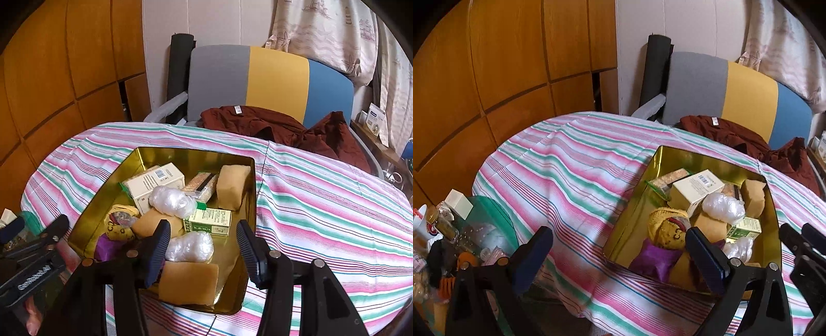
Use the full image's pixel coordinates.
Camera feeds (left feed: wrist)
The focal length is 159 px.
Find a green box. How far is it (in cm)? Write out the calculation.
Pixel: (209, 222)
Endpoints: (186, 218), (230, 223)
Size in pixels = sqrt((230 - 186)**2 + (223 - 218)**2) = 44 px
True size ~ 6.6 cm
Depth = focal length * true size / size in pixels = 159 * 6.6 / 44 = 23.8 cm
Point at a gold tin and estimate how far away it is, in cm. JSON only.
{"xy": [196, 155], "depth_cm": 34.1}
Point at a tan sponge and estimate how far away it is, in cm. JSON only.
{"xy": [188, 282], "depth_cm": 15.6}
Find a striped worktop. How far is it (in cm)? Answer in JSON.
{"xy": [323, 202], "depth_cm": 28.6}
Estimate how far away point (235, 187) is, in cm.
25.0
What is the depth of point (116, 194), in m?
0.308
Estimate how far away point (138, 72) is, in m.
1.019
